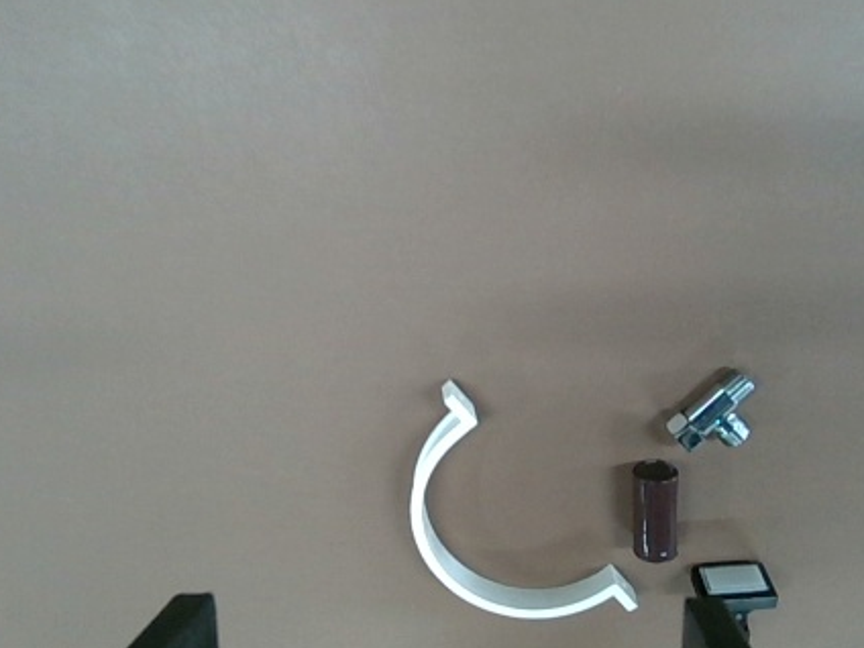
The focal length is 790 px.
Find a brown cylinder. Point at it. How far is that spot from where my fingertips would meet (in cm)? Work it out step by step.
Where the fingertips would meet: pixel (450, 641), depth ≈ 16.4 cm
Brown cylinder: pixel (657, 516), depth ≈ 50.6 cm
Forward = object depth - fingertip depth = 50.6 - 16.4 = 34.2 cm
Right of the fingertips ≈ 11.1 cm
Down from the fingertips ≈ 4.9 cm
Total distance = sqrt(forward^2 + right^2 + down^2) = sqrt(34.2^2 + 11.1^2 + 4.9^2) = 36.3 cm
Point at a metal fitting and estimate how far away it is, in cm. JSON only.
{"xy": [718, 410], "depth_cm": 49.1}
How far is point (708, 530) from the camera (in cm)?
54.0
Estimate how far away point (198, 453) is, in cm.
51.2
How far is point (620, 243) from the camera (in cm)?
47.8
